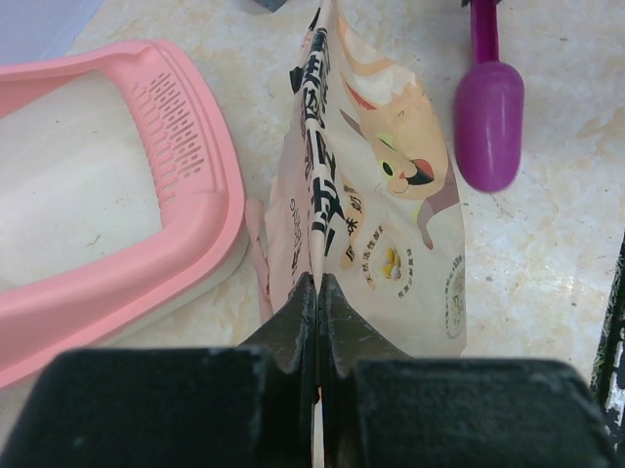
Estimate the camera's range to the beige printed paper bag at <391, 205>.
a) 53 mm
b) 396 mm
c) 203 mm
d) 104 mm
c
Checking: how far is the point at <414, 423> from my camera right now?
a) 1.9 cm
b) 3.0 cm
b
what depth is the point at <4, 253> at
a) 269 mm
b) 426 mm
b
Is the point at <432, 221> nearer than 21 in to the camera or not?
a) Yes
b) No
a
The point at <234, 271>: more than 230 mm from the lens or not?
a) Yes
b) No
a
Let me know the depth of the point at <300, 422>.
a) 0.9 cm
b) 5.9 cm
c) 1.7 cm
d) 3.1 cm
b
